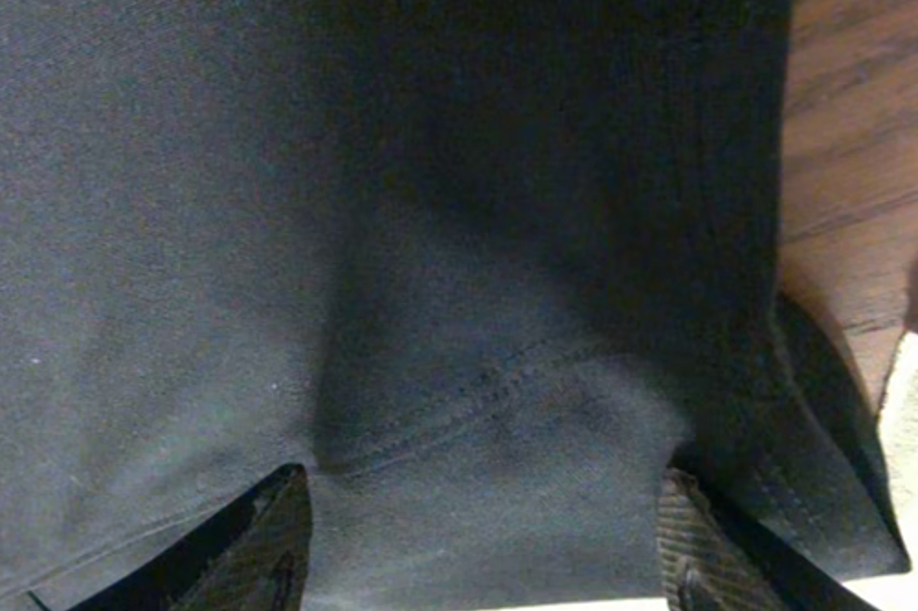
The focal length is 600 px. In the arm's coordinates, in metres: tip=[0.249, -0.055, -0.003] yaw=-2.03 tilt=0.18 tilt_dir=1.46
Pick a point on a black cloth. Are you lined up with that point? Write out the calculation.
Black cloth: at (340, 213)
Going straight down, the gripper lands at: (491, 476)
Offset right in the picture ≈ -0.023 m
Offset up in the picture ≈ 0.044 m
Picture right, in the arm's axes = (cos(yaw), sin(yaw)) = (cos(-2.03), sin(-2.03)) = (-0.443, -0.896)
Picture up, in the arm's axes = (-sin(yaw), cos(yaw)) = (0.896, -0.443)
Move = offset right × picture right + offset up × picture up = -0.023 × (-0.443, -0.896) + 0.044 × (0.896, -0.443) = (0.050, 0.001) m
New position = tip + move = (0.249, -0.055) + (0.050, 0.001) = (0.299, -0.054) m
Length of the move = √(0.050² + 0.001²) = 0.050 m
Lined up (within 0.02 m)? 0.050 ≥ 0.02, so no
